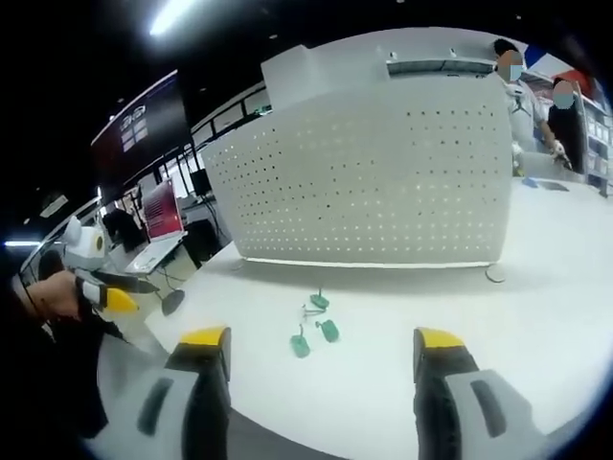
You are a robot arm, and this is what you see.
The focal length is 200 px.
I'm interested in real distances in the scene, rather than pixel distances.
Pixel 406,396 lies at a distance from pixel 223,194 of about 60 cm.
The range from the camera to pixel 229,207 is 53 cm.
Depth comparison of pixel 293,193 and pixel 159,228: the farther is pixel 159,228.
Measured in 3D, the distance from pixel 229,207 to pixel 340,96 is 41 cm.
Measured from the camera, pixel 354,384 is 22 cm away.
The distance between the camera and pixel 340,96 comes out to 29 cm.
